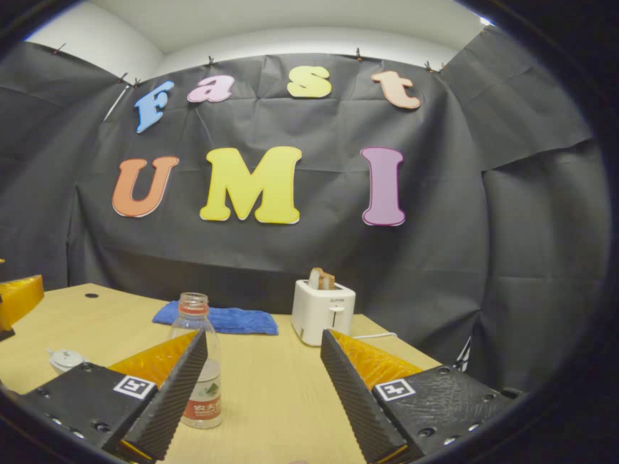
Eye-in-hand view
As far as I can tell, point (x=179, y=226) is 77.0cm from the camera.
Comparing point (x=124, y=271) and point (x=157, y=124), the smaller distance from the camera belongs to point (x=124, y=271).
As far as I can tell, point (x=332, y=114) is 84.2cm from the camera.
Measured from the camera, point (x=291, y=119) is 84.3cm away.
Looking through the camera, point (x=303, y=225) is about 77.1cm away.
